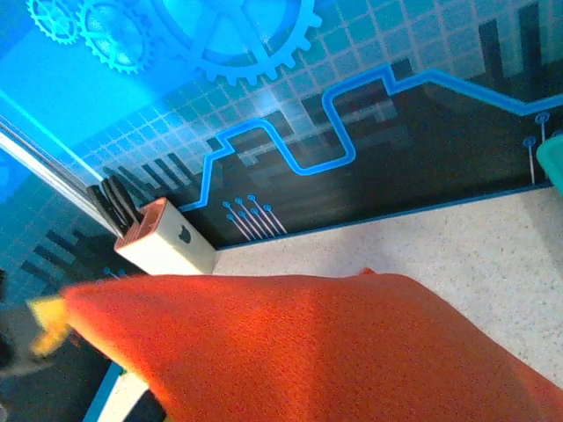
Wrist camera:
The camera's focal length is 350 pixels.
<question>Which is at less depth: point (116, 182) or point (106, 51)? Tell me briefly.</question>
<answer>Should be point (106, 51).</answer>
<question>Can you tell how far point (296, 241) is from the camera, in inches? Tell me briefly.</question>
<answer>Roughly 31.0 inches.</answer>
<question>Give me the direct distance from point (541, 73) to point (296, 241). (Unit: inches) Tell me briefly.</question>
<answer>Roughly 20.5 inches in a straight line.</answer>
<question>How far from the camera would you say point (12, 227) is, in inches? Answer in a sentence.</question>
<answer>Point (12, 227) sits about 29.1 inches away.</answer>
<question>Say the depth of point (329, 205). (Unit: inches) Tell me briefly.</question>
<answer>Approximately 28.9 inches.</answer>
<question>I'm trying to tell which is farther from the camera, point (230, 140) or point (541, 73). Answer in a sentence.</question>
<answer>Point (230, 140) is farther.</answer>
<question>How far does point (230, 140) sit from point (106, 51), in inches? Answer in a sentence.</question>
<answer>It's about 10.0 inches.</answer>
